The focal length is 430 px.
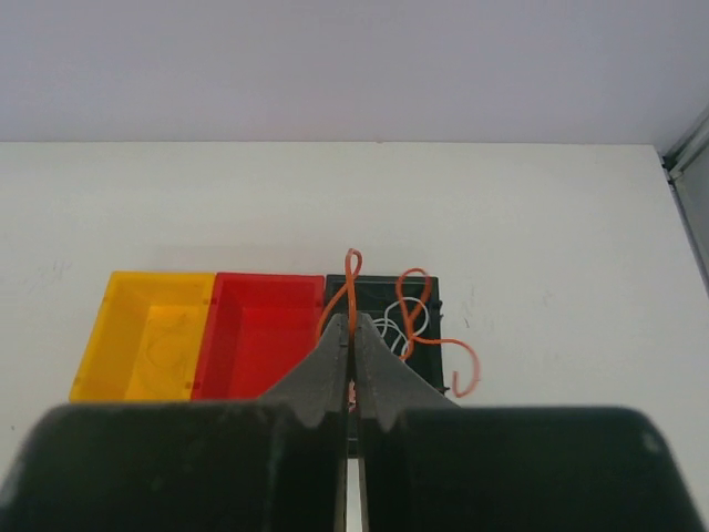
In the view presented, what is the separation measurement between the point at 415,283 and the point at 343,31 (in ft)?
1.01

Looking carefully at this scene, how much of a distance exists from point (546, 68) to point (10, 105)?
0.75 metres

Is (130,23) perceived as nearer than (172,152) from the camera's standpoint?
Yes

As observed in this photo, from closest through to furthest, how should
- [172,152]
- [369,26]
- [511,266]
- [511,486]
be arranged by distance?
[511,486] < [369,26] < [511,266] < [172,152]

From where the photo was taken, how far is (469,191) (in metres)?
0.60

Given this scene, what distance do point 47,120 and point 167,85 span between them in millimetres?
226

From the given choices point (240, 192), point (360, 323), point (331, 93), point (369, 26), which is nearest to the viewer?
point (360, 323)

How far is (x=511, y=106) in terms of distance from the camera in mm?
587

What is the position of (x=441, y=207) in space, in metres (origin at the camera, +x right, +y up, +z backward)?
(0.117, 0.088, -0.592)

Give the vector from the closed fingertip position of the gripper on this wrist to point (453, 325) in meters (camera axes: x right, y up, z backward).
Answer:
(0.118, -0.046, -0.365)

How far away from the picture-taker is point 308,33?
20.06 inches

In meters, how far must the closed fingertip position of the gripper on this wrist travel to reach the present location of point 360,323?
0.02

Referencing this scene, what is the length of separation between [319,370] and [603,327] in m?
0.51

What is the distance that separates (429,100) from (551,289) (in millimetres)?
296

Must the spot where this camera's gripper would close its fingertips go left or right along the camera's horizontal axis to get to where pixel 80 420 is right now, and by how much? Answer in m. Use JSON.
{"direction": "left", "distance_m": 0.020}

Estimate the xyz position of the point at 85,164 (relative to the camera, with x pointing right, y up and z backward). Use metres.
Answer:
(-0.418, 0.166, -0.663)

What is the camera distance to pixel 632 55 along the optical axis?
1.677ft

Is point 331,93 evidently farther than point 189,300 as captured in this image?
Yes

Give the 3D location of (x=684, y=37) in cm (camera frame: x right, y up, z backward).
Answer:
(37.4, 26.7, -48.9)

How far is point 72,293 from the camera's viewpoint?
0.56 m

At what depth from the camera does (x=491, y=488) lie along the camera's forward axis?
1.18 inches

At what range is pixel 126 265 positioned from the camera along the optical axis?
57.4cm

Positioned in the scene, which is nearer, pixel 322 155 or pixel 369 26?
pixel 369 26

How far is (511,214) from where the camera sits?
58.2 centimetres

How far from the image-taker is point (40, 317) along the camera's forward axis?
0.54 metres

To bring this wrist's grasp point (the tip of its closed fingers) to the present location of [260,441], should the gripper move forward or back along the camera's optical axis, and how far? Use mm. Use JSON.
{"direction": "back", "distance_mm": 117}

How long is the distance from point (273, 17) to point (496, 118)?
0.32 m
